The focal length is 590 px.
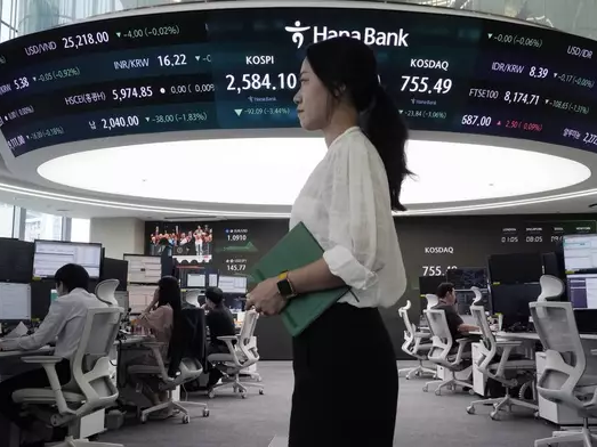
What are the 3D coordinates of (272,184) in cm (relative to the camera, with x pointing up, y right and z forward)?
(64, -42, 967)

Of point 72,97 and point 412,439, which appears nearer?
point 412,439

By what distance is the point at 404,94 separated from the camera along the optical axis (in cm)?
564

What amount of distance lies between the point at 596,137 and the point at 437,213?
19.2 feet

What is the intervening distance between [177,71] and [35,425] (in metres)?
3.21

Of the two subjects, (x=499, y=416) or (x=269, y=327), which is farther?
(x=269, y=327)

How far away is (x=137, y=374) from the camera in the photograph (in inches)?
221

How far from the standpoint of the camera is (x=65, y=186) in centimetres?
938

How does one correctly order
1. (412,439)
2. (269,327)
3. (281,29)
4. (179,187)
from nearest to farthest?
(412,439)
(281,29)
(179,187)
(269,327)

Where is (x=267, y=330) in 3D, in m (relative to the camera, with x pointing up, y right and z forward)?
(-2.16, -0.62, 12.06)

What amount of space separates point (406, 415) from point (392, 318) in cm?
609

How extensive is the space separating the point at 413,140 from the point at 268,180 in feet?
10.5

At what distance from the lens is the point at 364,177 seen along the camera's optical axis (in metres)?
1.04

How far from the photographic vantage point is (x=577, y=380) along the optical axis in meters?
3.66

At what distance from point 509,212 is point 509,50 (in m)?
6.98

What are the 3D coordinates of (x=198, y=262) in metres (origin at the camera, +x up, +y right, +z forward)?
(-0.84, -2.13, 12.70)

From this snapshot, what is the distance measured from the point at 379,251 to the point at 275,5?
15.4ft

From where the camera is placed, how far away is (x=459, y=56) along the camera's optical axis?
5.50 m

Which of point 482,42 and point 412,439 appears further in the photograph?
point 482,42

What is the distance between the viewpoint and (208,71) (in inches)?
217

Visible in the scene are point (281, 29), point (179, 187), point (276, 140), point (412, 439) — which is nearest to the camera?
point (412, 439)

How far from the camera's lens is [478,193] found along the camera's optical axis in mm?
10255

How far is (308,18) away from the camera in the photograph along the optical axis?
5.28 metres
